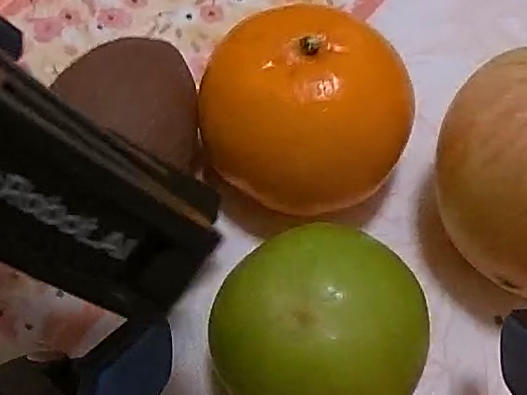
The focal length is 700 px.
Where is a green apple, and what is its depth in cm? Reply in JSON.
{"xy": [318, 325], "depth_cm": 14.4}
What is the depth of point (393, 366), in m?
0.146
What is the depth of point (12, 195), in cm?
8.8
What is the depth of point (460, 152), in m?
0.172
